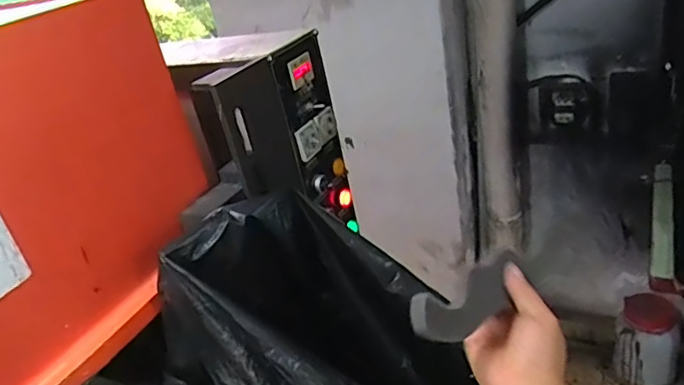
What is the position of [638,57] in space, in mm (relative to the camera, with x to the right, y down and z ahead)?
(675, -307, 1277)

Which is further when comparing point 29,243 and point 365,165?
point 365,165

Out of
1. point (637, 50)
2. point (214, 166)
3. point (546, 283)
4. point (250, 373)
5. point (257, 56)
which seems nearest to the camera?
point (250, 373)

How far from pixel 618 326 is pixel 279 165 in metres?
1.567

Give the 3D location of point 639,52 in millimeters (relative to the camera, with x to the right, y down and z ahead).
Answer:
(677, -318, 1274)

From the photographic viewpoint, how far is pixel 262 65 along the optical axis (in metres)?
0.727

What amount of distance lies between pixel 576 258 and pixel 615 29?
32.41 inches

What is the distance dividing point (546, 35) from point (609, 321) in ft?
3.512

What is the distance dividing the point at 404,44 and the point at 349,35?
162 millimetres

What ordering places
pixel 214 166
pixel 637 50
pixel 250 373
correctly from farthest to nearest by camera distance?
1. pixel 637 50
2. pixel 214 166
3. pixel 250 373

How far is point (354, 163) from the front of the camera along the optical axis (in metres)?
1.732

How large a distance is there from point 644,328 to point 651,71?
2.676 ft

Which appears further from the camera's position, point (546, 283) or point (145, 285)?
point (546, 283)

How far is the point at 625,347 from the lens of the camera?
173.3 centimetres

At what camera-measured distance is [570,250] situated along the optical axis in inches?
71.73

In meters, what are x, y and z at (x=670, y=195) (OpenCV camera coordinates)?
(0.733, 0.007, 1.248)

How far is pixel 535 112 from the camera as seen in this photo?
1.521m

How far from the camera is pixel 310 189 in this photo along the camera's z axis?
850 mm

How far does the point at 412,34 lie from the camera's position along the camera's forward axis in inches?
54.09

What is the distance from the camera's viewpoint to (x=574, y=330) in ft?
6.234

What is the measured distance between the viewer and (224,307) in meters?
0.585

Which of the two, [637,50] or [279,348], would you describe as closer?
[279,348]

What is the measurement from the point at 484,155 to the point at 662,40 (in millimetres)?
540
